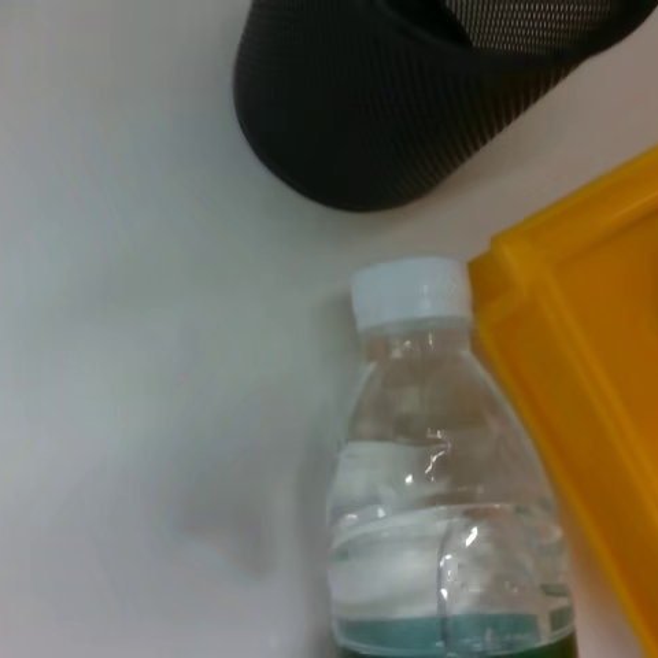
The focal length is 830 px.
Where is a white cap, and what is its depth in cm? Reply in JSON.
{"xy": [429, 287], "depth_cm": 20.9}
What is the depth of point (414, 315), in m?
0.207
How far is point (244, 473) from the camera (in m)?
0.236
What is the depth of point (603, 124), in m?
0.275
